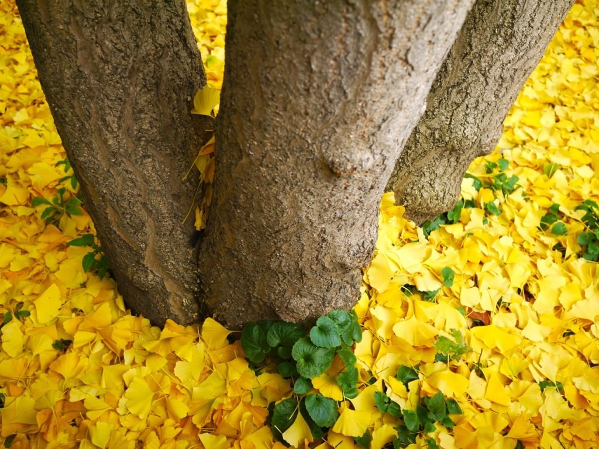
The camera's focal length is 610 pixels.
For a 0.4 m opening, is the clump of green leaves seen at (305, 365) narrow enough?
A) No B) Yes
B
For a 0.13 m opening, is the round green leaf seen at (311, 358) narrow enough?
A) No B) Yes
B
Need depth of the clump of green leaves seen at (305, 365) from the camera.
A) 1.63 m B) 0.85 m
B
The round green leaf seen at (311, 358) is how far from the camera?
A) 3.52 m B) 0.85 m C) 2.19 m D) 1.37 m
B
